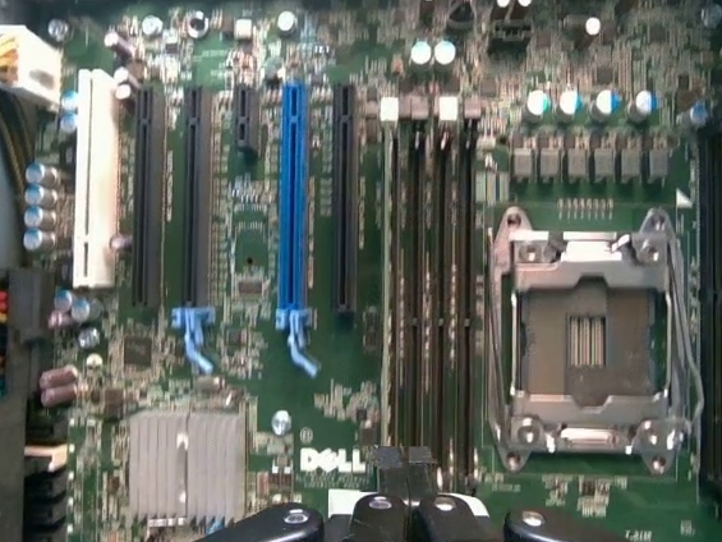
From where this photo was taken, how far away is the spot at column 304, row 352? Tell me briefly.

0.206 meters, roughly.

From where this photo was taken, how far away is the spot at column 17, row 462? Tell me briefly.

0.189 meters, roughly.

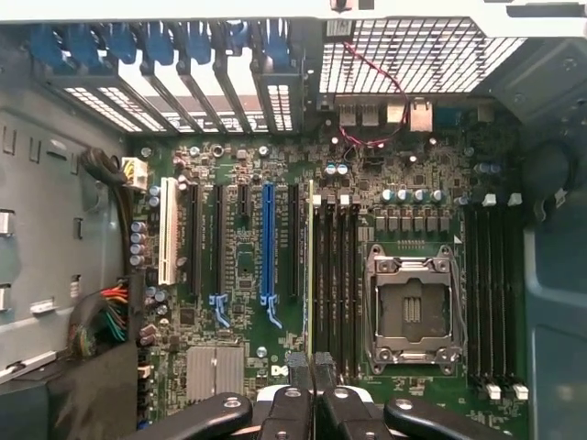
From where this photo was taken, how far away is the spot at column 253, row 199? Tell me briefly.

0.302 meters, roughly.

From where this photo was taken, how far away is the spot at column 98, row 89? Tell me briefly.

0.215 meters, roughly.

